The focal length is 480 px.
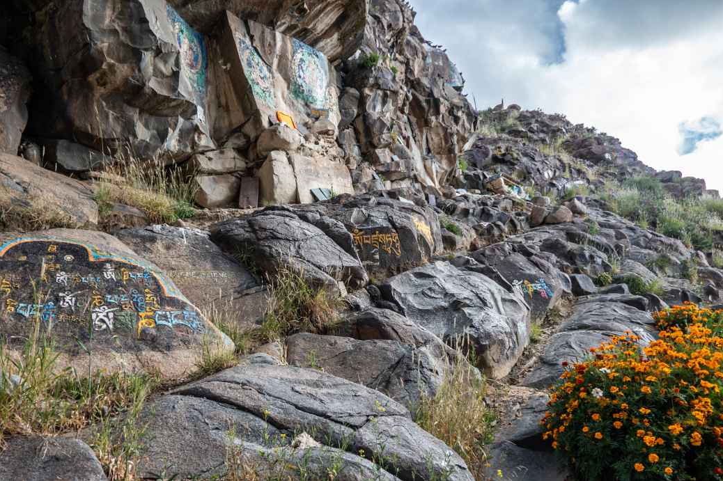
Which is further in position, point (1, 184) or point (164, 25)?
point (164, 25)

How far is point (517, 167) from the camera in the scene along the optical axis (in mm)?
18266

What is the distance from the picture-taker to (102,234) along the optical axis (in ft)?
15.4

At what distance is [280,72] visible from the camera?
31.0ft

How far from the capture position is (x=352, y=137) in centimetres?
1134

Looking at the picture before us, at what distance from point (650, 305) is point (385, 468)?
708cm

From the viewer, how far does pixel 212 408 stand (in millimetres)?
2789

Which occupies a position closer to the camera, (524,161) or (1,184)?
(1,184)

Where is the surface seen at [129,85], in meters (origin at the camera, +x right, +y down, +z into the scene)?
(-3.15, -2.11, 6.60)

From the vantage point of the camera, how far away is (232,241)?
18.1 feet

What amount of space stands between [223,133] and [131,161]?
213 centimetres

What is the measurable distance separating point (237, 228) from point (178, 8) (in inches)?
184

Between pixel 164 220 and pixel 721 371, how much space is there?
556 centimetres

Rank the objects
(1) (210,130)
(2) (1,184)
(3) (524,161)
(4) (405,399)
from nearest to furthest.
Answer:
(4) (405,399)
(2) (1,184)
(1) (210,130)
(3) (524,161)

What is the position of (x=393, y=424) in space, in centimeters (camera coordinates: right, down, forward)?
(20, 115, 303)

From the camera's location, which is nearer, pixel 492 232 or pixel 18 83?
pixel 18 83

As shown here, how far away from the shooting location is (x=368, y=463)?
101 inches

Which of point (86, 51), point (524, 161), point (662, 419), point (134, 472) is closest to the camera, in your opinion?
point (134, 472)

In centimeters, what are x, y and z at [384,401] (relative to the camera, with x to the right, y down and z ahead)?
(15, 110, 332)

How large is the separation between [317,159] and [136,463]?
7.43m

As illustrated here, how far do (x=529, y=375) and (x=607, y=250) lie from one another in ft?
21.9

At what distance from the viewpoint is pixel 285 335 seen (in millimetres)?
4711

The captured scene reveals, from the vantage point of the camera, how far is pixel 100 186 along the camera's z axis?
5953mm
